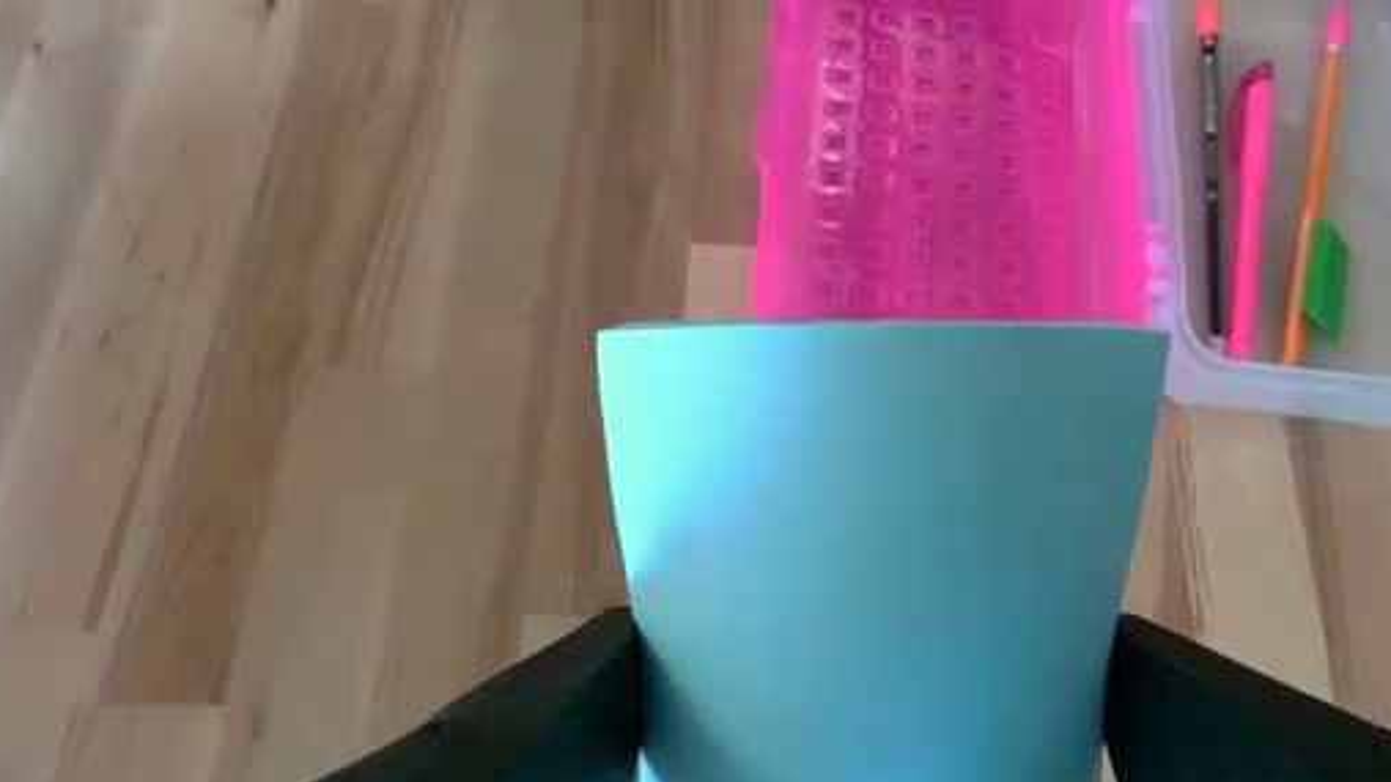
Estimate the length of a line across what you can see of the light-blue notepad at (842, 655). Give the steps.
Real size: about 4.8 cm
Edge pixels: (651, 655), (1107, 655)
Apparent size = 1107 - 651 = 456 px
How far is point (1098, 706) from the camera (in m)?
0.098
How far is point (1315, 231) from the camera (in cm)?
34.4
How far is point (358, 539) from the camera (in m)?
0.296
